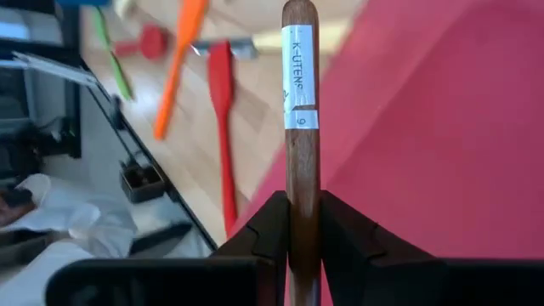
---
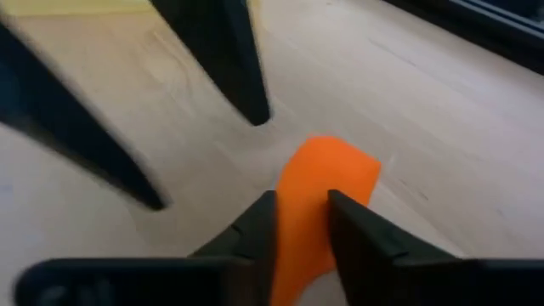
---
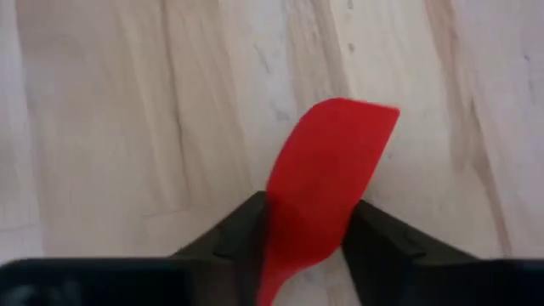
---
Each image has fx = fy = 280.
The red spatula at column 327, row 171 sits 4 inches from the camera.
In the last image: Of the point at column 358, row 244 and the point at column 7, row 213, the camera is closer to the point at column 358, row 244.
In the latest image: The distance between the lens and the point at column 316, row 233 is 4 inches.
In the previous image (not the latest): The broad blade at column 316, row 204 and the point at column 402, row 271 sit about 2 inches from each other.
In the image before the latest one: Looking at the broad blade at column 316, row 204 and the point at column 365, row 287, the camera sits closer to the point at column 365, row 287.
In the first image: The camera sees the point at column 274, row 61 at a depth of 9 inches.
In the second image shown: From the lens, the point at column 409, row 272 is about 2 inches away.
